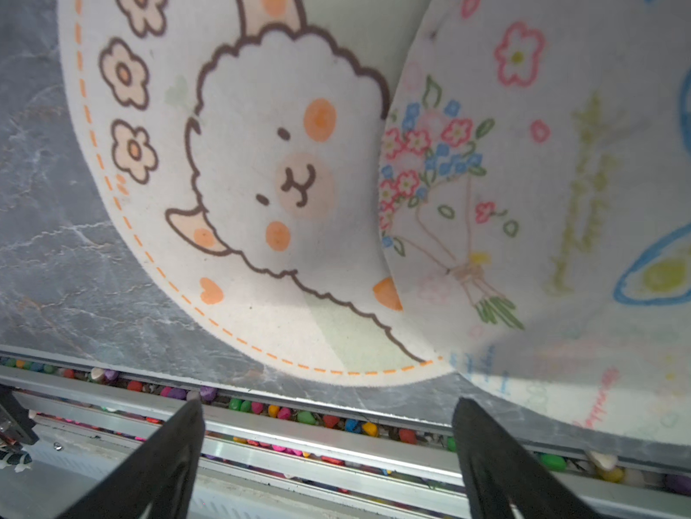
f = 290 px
| the point at (131,280) z distance from camera | 5.3 in. |
| camera range to the butterfly coaster near (562,203) | 3.3 in. |
| camera proximity the point at (10,445) vs the sheep coaster near (271,157) | The sheep coaster near (271,157). |
| nearer to lens (the point at (118,473) / the point at (159,187)) | The point at (118,473). |
